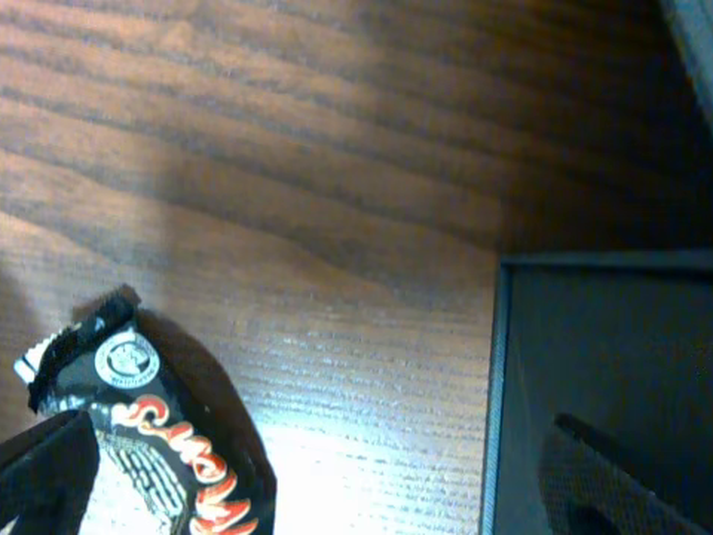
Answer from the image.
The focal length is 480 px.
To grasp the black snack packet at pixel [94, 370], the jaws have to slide left.
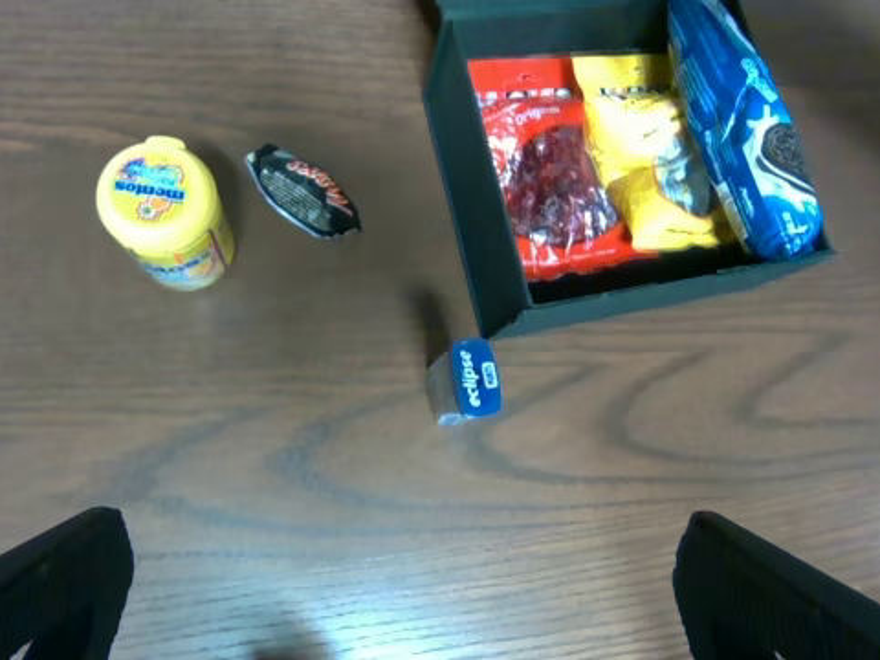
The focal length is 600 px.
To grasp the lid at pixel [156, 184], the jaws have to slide left.
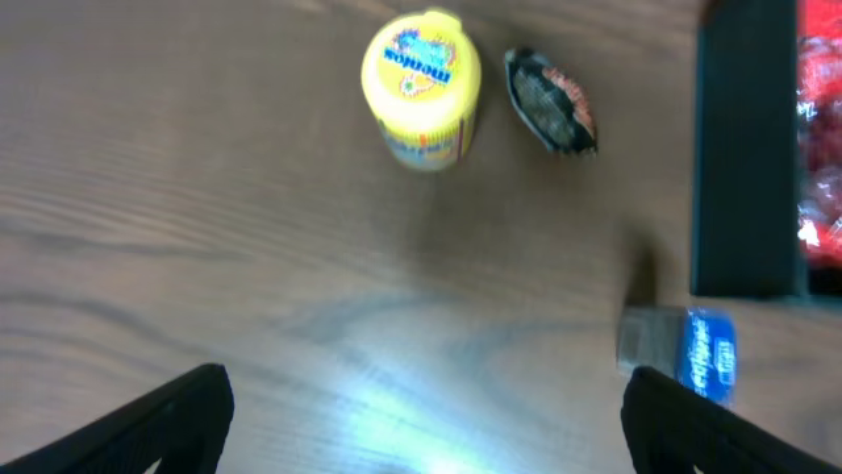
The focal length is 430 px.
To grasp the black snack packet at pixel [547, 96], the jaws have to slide right.
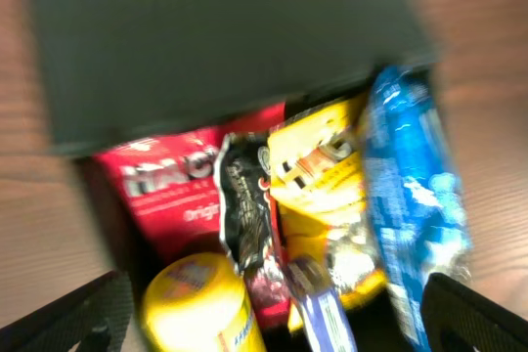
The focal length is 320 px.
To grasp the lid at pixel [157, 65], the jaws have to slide left.
